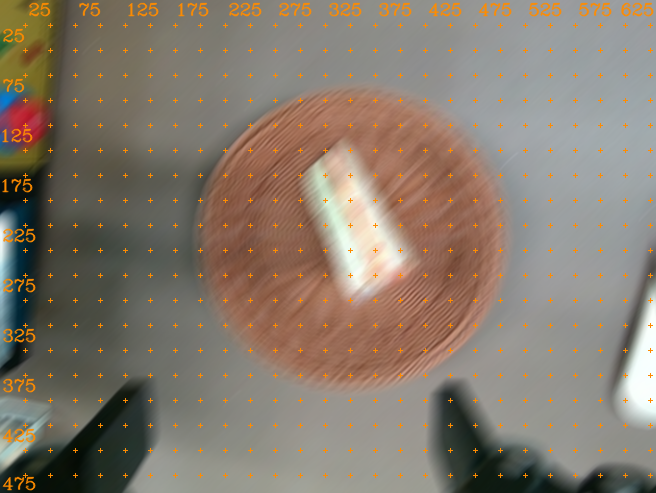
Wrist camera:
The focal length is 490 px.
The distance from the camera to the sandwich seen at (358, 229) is 41.5 cm.
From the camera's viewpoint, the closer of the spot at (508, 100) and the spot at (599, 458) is the spot at (508, 100).
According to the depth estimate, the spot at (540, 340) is 52.5 cm from the camera.
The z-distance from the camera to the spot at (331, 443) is 58.4 cm.
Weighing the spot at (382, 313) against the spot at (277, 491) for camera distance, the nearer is the spot at (382, 313).
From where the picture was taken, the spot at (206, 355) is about 57.5 cm away.
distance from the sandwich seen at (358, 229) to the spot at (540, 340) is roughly 26.1 cm
